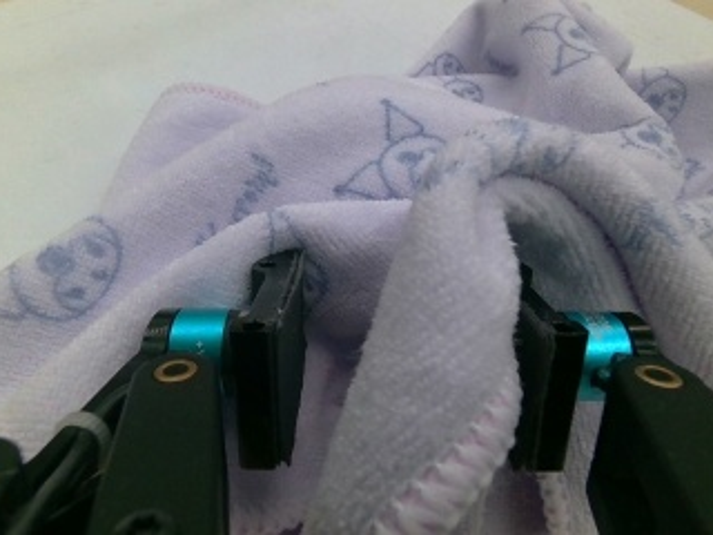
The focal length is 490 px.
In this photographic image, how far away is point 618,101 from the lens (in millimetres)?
157

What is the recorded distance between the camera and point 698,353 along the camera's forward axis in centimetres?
8.5

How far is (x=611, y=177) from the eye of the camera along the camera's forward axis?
0.087 metres

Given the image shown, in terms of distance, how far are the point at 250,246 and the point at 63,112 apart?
15.6 cm

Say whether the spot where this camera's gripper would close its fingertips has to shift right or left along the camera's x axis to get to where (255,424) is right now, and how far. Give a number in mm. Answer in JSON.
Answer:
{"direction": "left", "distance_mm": 21}

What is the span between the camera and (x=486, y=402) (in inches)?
2.66

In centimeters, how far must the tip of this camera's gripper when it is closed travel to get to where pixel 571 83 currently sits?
10.8

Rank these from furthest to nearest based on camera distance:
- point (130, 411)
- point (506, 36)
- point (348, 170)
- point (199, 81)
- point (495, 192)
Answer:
point (199, 81) → point (506, 36) → point (348, 170) → point (495, 192) → point (130, 411)

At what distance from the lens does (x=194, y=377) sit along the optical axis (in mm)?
66

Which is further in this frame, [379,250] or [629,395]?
[379,250]

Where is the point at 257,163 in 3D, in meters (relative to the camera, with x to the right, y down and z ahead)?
(-0.023, -0.024, 0.111)

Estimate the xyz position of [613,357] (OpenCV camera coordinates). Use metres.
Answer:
(0.041, 0.014, 0.078)

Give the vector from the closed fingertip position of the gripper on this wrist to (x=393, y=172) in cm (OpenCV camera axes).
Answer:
(0.3, -3.0, 0.3)

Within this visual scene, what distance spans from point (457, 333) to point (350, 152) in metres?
0.062

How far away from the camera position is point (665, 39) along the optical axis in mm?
291

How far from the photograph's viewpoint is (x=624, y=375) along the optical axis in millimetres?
71

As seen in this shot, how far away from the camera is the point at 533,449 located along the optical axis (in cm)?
7.9

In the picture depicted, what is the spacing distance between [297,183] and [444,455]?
0.071 meters

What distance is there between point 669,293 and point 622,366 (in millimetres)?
23

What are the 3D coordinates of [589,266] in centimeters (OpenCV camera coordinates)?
(4.3, 0.0, 9.2)

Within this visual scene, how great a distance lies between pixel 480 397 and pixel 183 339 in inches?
1.81

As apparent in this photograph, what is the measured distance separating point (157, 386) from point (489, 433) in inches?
1.79

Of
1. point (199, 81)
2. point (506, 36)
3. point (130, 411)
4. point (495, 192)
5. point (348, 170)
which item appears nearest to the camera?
point (130, 411)

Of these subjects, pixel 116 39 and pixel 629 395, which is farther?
pixel 116 39

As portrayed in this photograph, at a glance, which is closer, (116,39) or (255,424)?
(255,424)

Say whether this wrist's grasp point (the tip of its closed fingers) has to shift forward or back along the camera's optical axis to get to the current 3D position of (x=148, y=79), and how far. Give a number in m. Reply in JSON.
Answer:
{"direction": "forward", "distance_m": 0.099}

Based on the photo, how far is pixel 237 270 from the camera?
3.62 inches
